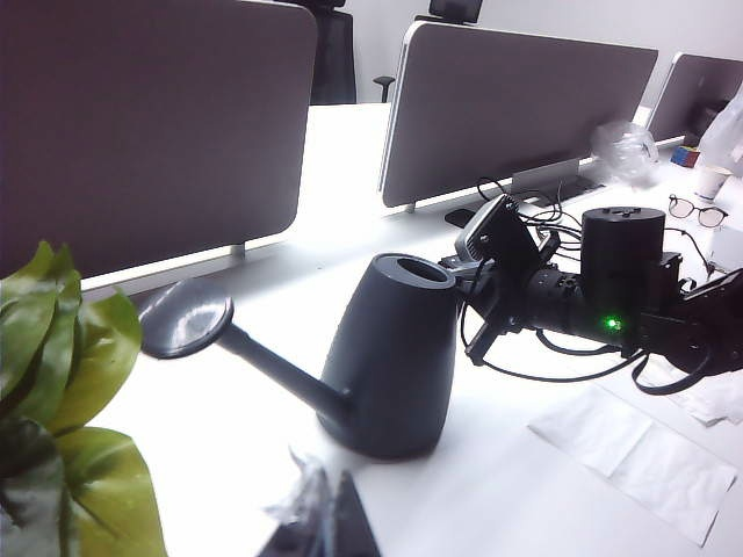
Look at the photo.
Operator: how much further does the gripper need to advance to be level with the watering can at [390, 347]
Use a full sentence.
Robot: The gripper's remaining advance to be level with the watering can at [390, 347] is 31.3 centimeters.
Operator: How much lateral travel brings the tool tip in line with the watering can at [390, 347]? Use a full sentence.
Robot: Laterally, the watering can at [390, 347] lies away from the gripper tips by 1.4 centimeters right.
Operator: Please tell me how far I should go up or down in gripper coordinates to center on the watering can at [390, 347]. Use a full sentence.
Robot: The TCP, moving up or down in the tool frame to center on the watering can at [390, 347], needs to go 19.8 centimeters down.
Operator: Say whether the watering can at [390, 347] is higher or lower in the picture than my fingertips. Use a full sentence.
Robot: In the picture, the watering can at [390, 347] appears higher than the fingertips.
